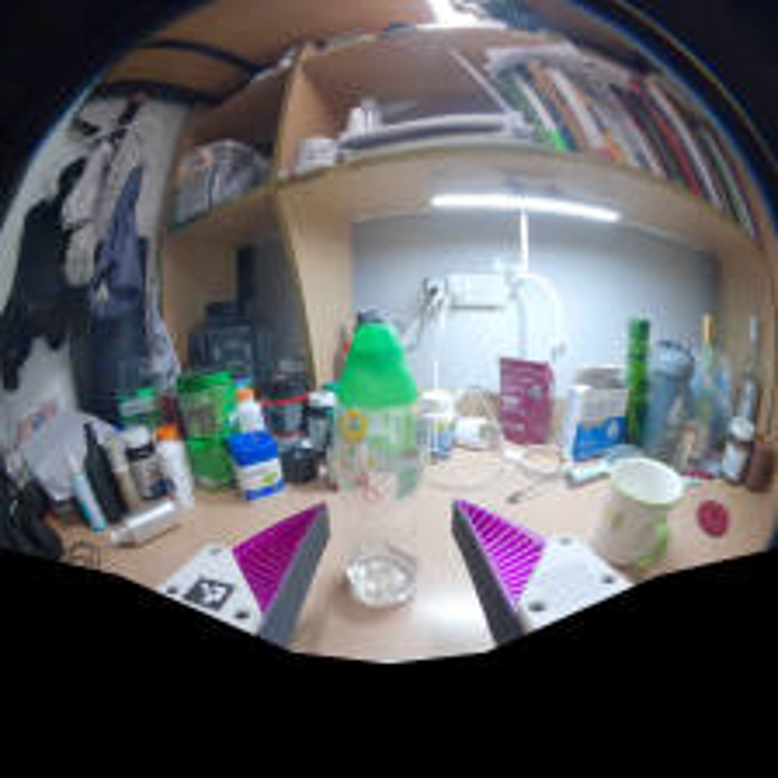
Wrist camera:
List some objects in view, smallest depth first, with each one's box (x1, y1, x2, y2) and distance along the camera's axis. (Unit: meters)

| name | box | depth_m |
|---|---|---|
| clear bottle with green cap | [333, 323, 424, 608] | 0.185 |
| white bottle with orange cap | [156, 424, 194, 511] | 0.319 |
| white mug | [295, 135, 337, 174] | 0.331 |
| green plastic jar | [177, 368, 236, 438] | 0.352 |
| green plastic jar | [188, 434, 236, 493] | 0.367 |
| blue and white box | [559, 365, 629, 462] | 0.408 |
| white bottle with orange cap | [236, 386, 264, 434] | 0.449 |

